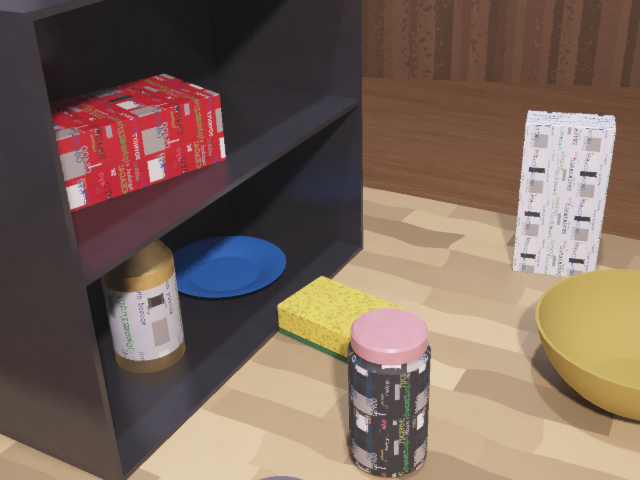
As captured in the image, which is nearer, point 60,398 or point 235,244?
point 60,398

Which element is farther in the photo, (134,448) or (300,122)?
(300,122)

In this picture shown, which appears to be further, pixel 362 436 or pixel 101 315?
pixel 101 315

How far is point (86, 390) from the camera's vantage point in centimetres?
61.9

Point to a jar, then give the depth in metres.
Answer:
(388, 391), 0.607 metres

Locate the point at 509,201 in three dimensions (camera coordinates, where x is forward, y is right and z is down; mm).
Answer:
(2568, 601, -122)

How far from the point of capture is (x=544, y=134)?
85.1 centimetres

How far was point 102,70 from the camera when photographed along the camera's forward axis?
816mm

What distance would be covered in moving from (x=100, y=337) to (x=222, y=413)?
181 millimetres

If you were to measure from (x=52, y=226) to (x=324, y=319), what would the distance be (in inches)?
12.66

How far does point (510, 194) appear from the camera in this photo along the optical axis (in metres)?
2.613

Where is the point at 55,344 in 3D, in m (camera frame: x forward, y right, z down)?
(0.612, -0.200, 0.079)

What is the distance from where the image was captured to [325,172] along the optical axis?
96.6 cm

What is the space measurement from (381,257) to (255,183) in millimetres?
189

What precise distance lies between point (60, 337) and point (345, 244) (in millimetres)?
455

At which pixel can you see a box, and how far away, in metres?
(135, 137), 0.684 metres

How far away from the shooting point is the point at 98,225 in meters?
0.645

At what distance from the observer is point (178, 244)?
98.9 cm

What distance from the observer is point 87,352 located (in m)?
0.596
